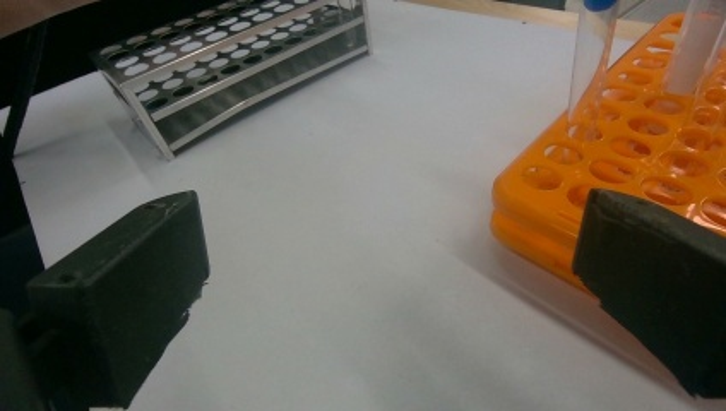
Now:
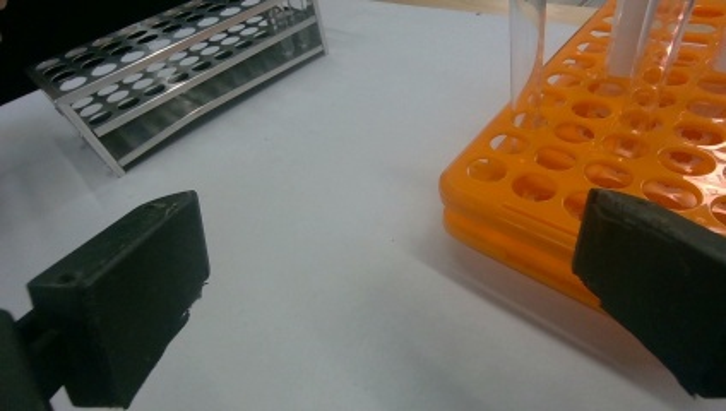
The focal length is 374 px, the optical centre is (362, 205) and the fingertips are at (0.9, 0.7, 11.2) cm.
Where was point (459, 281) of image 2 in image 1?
[502, 285]
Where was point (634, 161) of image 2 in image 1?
[692, 179]
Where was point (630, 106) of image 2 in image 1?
[690, 124]
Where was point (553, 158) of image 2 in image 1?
[609, 171]
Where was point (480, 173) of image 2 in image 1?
[534, 181]
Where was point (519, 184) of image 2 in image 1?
[574, 194]
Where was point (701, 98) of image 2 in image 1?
out of view
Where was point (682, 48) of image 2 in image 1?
out of view
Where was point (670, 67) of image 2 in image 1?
out of view
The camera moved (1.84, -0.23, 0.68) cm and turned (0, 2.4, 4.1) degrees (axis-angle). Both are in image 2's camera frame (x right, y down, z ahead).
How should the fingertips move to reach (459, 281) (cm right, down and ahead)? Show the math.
In image 1: (502, 285)
Lens distortion: small
Corrected for the turn = (502, 285) rotated by (0, -2.4, -4.1) degrees = (490, 274)
Shift in x = 490 - 459 = 31 px
Pixels from centre = 490 - 362 = 128 px
Depth = (focal length · move right - pixels from centre · move ahead) / shift = (374 · 1.84 - 128 · 0.68) / 31 = (688.16 - 87.04) / 31 = 601.12 / 31 = 19.4 cm
Right of the camera = (x - centre x) · depth / focal length = (459 - 362) · 19.4 / 374 = 5.0 cm
Down from the camera = (y - centre y) · depth / focal length = (281 - 205) · 19.4 / 374 = 3.9 cm
From the fingertips = (right, down, depth) - fingertips = (5.0, 3.9, 19.4) - (0.9, 0.7, 11.2) = (4.1, 3.2, 8.2) cm
If I closed now, would that point be between the fingertips? no
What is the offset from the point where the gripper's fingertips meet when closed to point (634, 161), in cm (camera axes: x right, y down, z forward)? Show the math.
In image 1: (692, 179)
Lens distortion: small
Corrected for the turn = (692, 179) rotated by (0, -2.4, -4.1) degrees = (663, 158)
Shift in x = 663 - 634 = 29 px
Pixels from centre = 663 - 362 = 301 px
Depth = (focal length · move right - pixels from centre · move ahead) / shift = (374 · 1.84 - 301 · 0.68) / 29 = (688.16 - 204.68) / 29 = 483.48 / 29 = 16.7 cm
Right of the camera ≈ 12.3 cm
Down from the camera ≈ -2.0 cm
From the fingertips = (right, down, depth) - fingertips = (12.3, -2.0, 16.7) - (0.9, 0.7, 11.2) = (11.4, -2.7, 5.5) cm
If I closed now, would that point be between the fingertips? no
